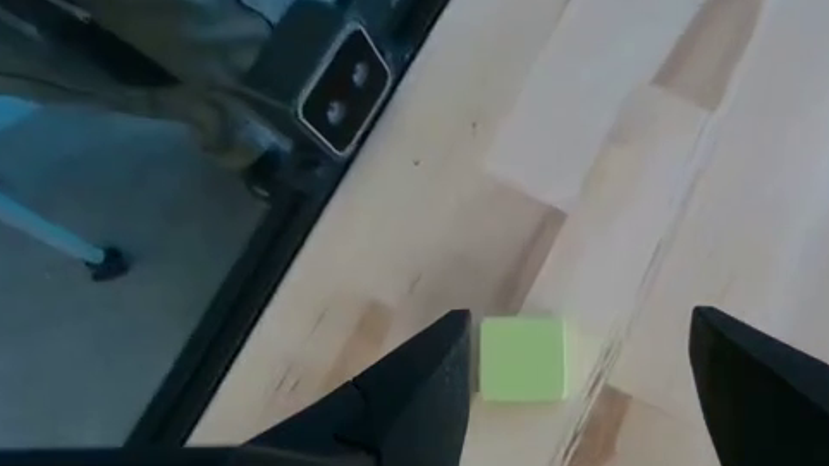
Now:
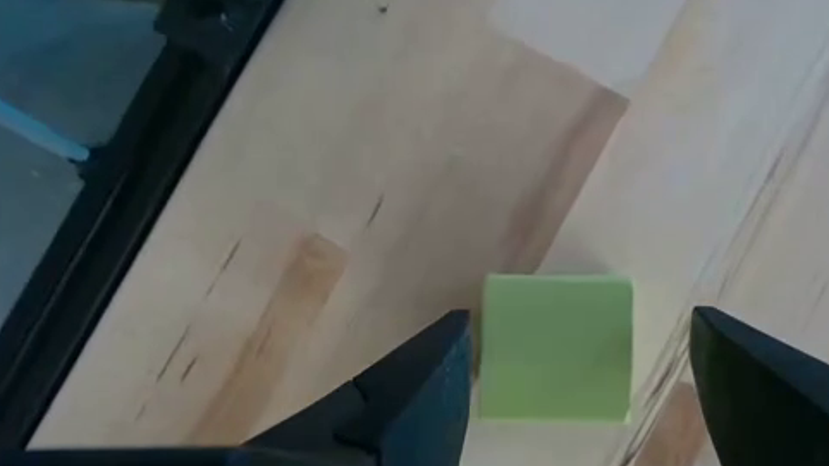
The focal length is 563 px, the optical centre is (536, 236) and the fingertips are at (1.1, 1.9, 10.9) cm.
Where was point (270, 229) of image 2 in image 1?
[346, 298]
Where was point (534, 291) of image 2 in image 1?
[511, 325]
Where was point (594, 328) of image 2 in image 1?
[546, 343]
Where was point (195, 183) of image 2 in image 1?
[298, 272]
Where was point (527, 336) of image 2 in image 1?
[508, 350]
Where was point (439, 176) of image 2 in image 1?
[451, 263]
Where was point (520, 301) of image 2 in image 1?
[504, 331]
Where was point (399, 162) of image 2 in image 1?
[426, 255]
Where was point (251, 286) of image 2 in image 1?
[334, 335]
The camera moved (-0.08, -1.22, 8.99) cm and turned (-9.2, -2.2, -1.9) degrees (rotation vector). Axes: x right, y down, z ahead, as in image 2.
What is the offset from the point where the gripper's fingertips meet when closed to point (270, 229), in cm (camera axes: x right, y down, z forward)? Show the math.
Match in image 1: (346, 298)
Lens distortion: small
Corrected for the turn = (346, 298) rotated by (9.2, 2.2, 1.9) degrees = (370, 201)
Parallax in x = 370 - 270 = 100 px
Pixels from centre = 370 - 536 = -166 px
Depth = (focal length · move right - pixels from centre · move ahead) / parallax = (563 · (-0.08) - (-166) · 8.99) / 100 = (-45.04 - (-1492.34)) / 100 = 1447.3 / 100 = 14.5 cm
Right of the camera = (x - centre x) · depth / focal length = (270 - 536) · 14.5 / 563 = -6.9 cm
Down from the camera = (y - centre y) · depth / focal length = (229 - 236) · 14.5 / 563 = -0.2 cm
Offset = (right, down, depth) - fingertips = (-6.9, -0.2, 14.5) - (1.1, 1.9, 10.9) = (-8.0, -2.1, 3.6) cm
Between the fingers? no
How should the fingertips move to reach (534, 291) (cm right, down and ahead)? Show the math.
Match in image 1: (511, 325)
Lens distortion: small
Corrected for the turn = (511, 325) rotated by (9.2, 2.2, 1.9) degrees = (531, 233)
Parallax in y = 233 - 291 = -58 px
Pixels from centre = 233 - 236 = -3 px
Depth = (focal length · move down - pixels from centre · move ahead) / parallax = (563 · (-1.22) - (-3) · 8.99) / (-58) = (-686.86 - (-26.97)) / (-58) = -659.89 / (-58) = 11.4 cm
Right of the camera = (x - centre x) · depth / focal length = (534 - 536) · 11.4 / 563 = 0.0 cm
Down from the camera = (y - centre y) · depth / focal length = (291 - 236) · 11.4 / 563 = 1.1 cm
Offset = (right, down, depth) - fingertips = (0.0, 1.1, 11.4) - (1.1, 1.9, 10.9) = (-1.1, -0.8, 0.5) cm
Between the fingers? maybe
